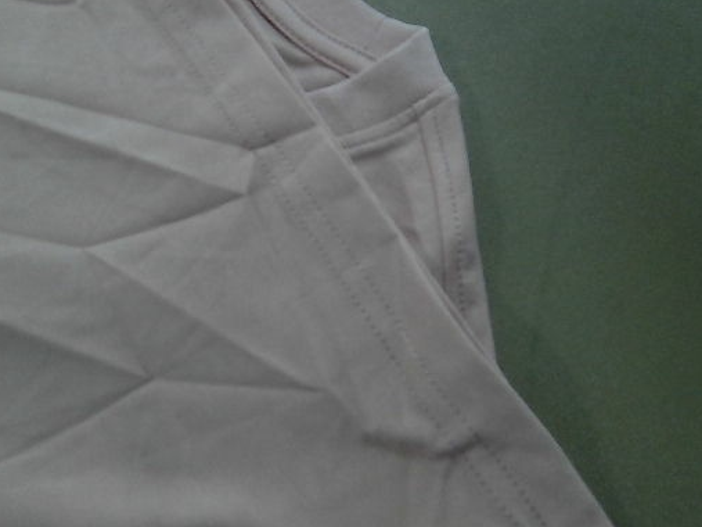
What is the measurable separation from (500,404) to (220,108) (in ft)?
0.362

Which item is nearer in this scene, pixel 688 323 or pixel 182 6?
pixel 688 323

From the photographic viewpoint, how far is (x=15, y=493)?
0.155 m

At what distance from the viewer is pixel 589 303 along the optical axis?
0.168 metres

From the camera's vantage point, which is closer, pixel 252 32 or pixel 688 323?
pixel 688 323

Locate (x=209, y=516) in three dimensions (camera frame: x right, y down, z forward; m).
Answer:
(-0.034, 0.060, 0.154)

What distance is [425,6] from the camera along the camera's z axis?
19.2cm

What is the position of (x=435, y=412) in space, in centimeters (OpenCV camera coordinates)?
(2.1, 3.7, 16.0)

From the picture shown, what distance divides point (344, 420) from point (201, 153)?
82mm

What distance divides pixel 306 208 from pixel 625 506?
10.7 centimetres

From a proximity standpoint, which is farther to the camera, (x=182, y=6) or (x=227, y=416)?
(x=182, y=6)

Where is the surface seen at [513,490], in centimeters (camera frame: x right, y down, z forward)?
(3.9, 5.4, 15.6)

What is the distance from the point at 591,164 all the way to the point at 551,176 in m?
0.012

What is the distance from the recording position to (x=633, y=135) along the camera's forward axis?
18.0cm

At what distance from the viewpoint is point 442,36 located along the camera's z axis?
0.620 feet

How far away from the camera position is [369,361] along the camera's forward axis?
0.535ft

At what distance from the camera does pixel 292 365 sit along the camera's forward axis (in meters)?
0.163

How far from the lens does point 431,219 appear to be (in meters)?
0.173

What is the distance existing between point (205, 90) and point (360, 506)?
120 mm

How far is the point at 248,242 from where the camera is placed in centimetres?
17.1

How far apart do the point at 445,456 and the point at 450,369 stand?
2.1 centimetres
